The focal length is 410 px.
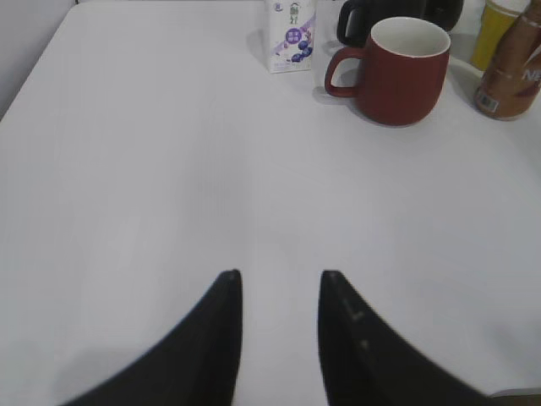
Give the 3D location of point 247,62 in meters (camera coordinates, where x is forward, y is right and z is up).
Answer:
(0.516, -0.029, 0.157)

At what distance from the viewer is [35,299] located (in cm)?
30.5

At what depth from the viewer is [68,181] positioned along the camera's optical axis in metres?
0.381

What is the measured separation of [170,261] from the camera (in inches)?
12.83

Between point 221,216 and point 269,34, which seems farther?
point 269,34

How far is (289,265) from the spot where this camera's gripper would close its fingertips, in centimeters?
20.7

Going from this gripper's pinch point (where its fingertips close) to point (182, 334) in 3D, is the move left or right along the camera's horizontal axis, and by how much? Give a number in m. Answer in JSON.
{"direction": "left", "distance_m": 0.020}

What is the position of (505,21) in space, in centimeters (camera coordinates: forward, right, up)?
(45.1, 25.3, 18.0)

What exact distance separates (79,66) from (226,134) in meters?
0.219

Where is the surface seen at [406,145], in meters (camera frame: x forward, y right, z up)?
(0.417, 0.135, 0.044)

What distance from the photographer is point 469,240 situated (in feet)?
1.120

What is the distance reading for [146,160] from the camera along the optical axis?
1.312 feet

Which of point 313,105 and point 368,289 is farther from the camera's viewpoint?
point 313,105

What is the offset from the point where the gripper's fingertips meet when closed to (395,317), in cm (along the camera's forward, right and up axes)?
(17.8, 8.6, -5.6)

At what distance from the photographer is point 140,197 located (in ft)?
1.211

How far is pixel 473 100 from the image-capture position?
0.467m

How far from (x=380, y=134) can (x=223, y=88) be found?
0.184 m

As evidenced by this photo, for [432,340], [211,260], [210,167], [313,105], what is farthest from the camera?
[313,105]

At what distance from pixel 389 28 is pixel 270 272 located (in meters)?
0.275

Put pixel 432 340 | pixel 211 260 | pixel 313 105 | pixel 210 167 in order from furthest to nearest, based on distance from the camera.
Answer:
pixel 313 105 → pixel 210 167 → pixel 211 260 → pixel 432 340

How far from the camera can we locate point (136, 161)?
39.9cm

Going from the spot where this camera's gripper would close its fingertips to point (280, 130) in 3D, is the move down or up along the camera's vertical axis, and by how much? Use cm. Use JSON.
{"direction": "up", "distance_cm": 9.6}

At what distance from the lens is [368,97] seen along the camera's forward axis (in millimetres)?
423

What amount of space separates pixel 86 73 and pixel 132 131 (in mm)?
128

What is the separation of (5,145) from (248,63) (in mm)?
278

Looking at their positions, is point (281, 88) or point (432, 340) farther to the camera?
point (281, 88)

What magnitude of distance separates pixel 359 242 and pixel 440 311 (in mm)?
77
